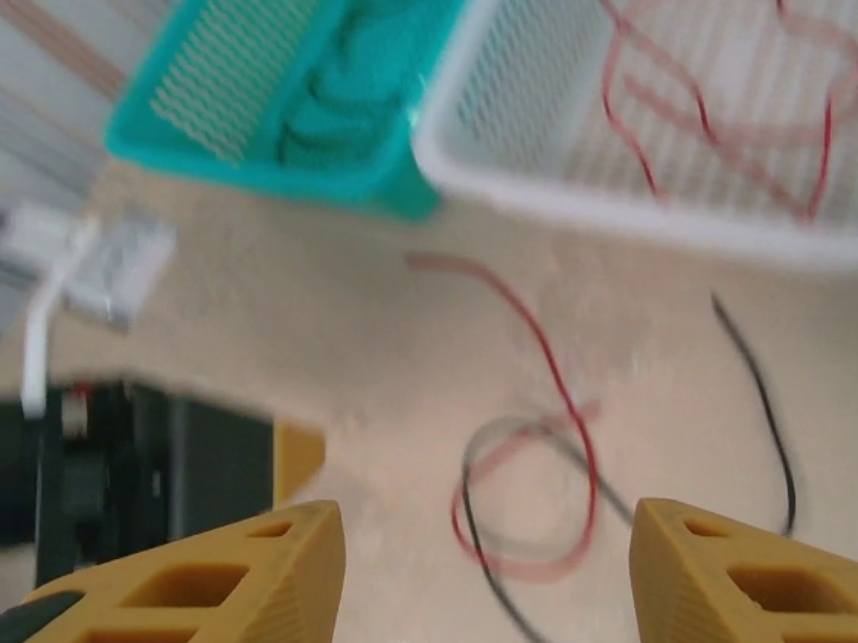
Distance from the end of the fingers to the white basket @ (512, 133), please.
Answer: 31.8 centimetres
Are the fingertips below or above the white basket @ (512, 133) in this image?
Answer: below
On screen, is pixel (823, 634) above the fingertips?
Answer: no
